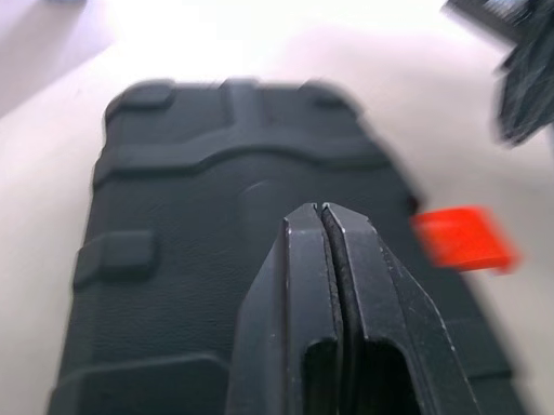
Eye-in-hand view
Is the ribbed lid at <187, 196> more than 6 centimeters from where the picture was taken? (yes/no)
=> yes
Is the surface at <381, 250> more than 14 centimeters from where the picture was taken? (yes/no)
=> no
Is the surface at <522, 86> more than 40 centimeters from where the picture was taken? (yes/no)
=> no
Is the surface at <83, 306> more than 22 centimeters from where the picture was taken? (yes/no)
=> no
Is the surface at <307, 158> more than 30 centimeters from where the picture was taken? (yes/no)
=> no
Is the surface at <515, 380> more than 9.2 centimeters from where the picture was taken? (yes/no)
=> yes
